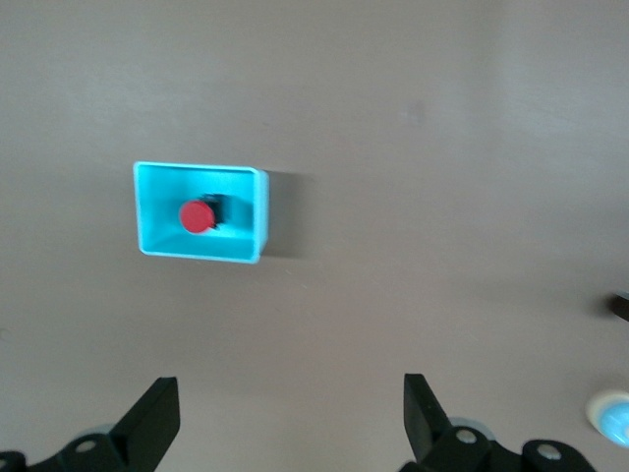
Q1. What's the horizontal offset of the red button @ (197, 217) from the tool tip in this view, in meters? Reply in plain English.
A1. Measured left/right from the fingertips, the red button @ (197, 217) sits 0.124 meters left.

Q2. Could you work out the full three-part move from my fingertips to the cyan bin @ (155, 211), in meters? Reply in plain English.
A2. Your fingertips get to the cyan bin @ (155, 211) if you move the hand 0.188 meters left, 0.070 meters up and 0.307 meters forward.

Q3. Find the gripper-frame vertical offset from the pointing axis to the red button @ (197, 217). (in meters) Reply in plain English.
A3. In the gripper's frame, the red button @ (197, 217)'s up/down displacement from the approach line is 0.064 meters up.

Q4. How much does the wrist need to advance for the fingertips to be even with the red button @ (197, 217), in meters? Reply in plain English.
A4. Along the gripper's pointing direction, the red button @ (197, 217) lies ahead of the fingertips by 0.265 meters.

